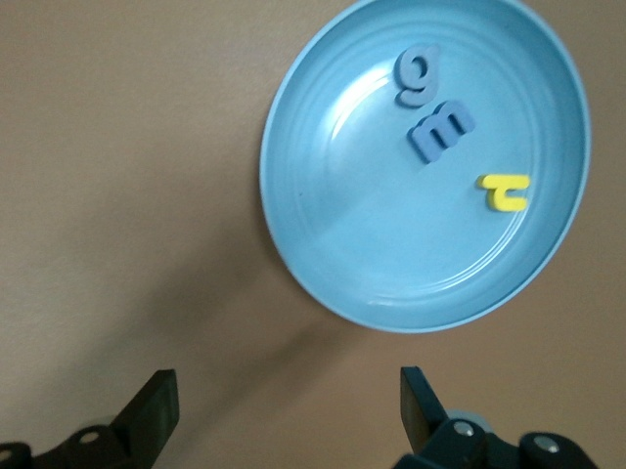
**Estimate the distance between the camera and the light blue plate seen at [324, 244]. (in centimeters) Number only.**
23.0

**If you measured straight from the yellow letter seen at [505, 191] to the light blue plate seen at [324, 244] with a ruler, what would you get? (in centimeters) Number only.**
12.2

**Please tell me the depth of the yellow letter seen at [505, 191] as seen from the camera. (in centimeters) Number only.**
24.1

